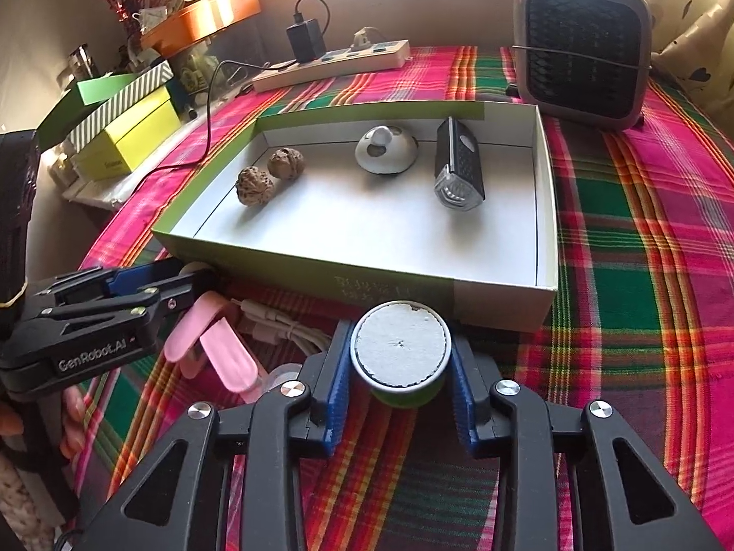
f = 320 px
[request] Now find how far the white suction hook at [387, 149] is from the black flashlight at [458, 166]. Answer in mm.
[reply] 60 millimeters
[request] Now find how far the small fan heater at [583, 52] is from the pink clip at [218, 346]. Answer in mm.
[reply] 298 millimeters
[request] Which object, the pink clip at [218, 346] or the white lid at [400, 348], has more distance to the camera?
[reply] I'd go with the pink clip.
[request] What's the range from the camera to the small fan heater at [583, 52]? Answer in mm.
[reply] The small fan heater at [583, 52] sits about 174 millimeters away.
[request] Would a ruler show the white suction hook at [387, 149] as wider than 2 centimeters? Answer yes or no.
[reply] yes
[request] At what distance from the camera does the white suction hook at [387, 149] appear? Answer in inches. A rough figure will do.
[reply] Around 8 inches.
